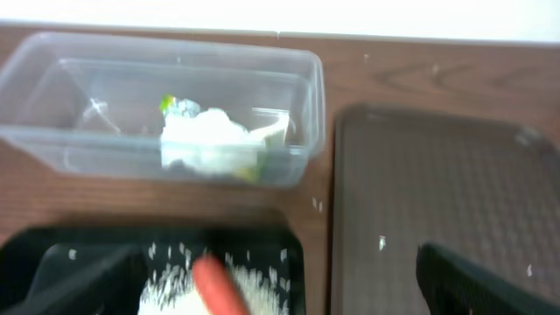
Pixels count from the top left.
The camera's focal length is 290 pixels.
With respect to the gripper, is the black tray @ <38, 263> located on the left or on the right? left
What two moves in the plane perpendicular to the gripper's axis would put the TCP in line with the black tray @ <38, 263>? 24.1cm to the left; 14.5cm down
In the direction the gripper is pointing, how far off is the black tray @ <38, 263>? 13.3cm
